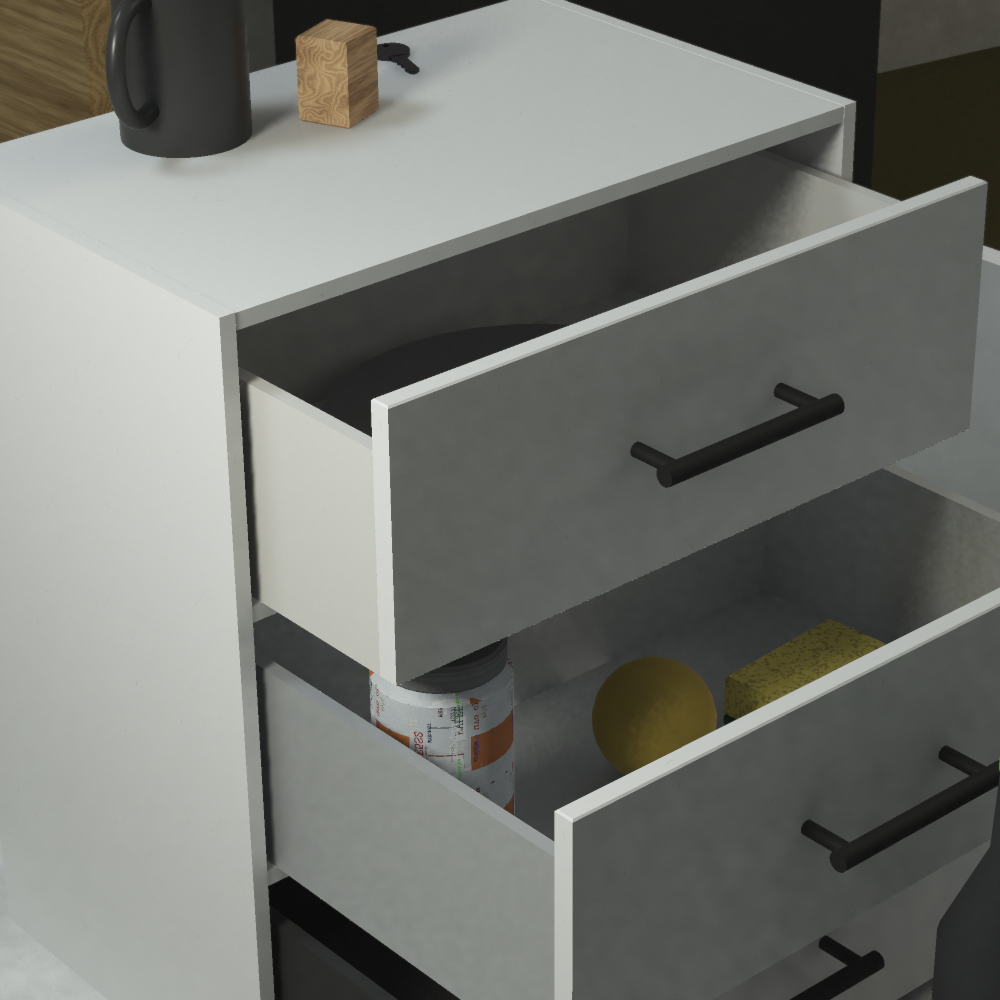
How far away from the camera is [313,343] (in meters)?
1.58

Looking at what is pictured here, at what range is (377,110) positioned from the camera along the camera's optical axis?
1.57m

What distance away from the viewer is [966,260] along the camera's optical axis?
1512 mm

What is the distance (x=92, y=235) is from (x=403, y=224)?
15.3cm

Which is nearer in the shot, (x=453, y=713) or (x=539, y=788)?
(x=453, y=713)

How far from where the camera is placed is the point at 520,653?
1603 mm

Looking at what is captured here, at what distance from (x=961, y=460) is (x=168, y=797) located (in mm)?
773

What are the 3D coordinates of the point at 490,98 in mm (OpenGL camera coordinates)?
(-5, 221, -1585)

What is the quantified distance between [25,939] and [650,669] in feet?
1.45

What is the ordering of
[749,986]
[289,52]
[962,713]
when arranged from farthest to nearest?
[289,52]
[749,986]
[962,713]

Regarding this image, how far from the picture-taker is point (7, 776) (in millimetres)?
1665

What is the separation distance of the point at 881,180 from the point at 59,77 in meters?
2.60

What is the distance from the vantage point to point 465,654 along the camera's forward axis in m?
1.36

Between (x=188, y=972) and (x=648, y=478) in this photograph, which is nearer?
(x=648, y=478)

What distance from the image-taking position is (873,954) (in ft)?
5.06

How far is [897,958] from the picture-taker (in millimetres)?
1616

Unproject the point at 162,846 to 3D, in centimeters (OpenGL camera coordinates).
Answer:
(-18.1, -18.6, -154.2)
